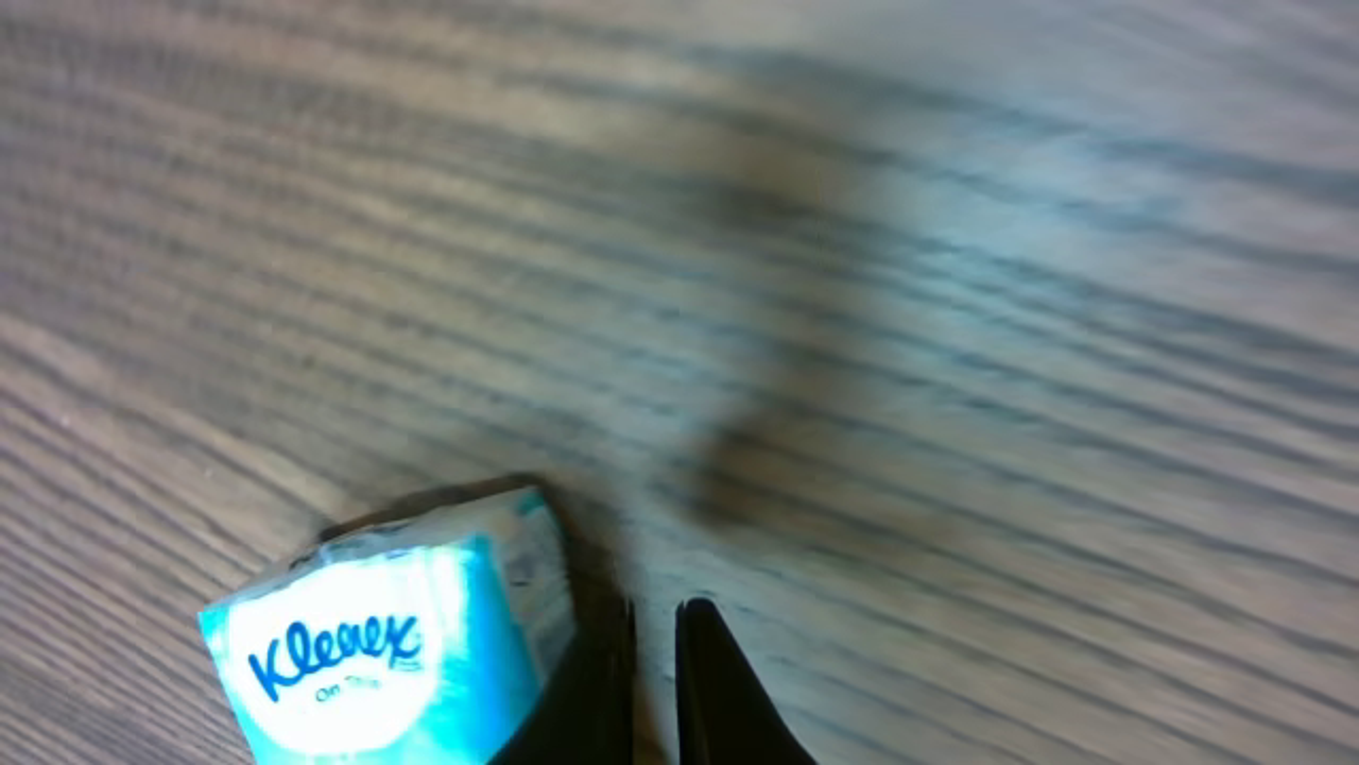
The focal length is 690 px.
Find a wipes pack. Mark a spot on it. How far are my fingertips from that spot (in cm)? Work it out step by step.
Where the fingertips would meet: at (672, 632), depth ~ 9.5 cm
Wipes pack: at (389, 644), depth ~ 9.7 cm
Forward = object depth - fingertip depth = 9.7 - 9.5 = 0.2 cm
Right of the fingertips ~ -4.0 cm
Down from the fingertips ~ 0.3 cm
Distance = sqrt(forward**2 + right**2 + down**2) = sqrt(0.2**2 + (-4.0)**2 + 0.3**2) = 4.0 cm
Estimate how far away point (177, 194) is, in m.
0.125
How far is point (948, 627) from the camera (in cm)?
11.2
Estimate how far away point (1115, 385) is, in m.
0.102
